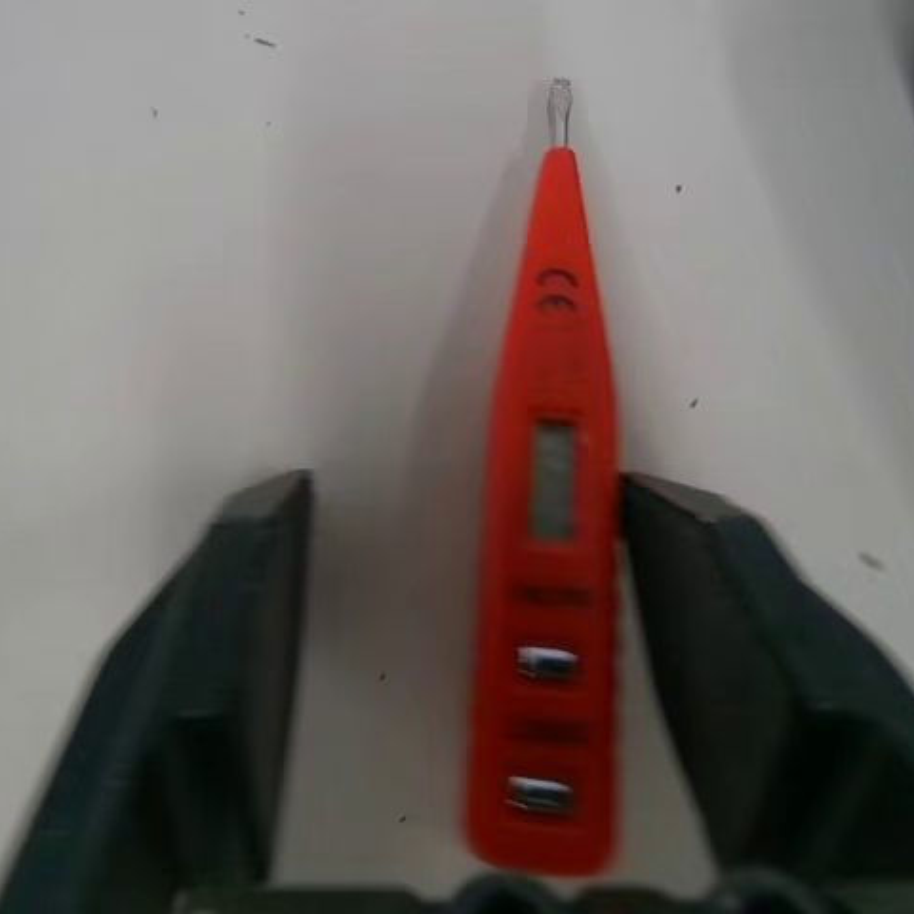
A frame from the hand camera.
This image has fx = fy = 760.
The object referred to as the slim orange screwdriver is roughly 9.3 cm long.
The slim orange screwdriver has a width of 1.6 cm.
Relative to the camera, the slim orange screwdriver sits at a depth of 9.1 cm.
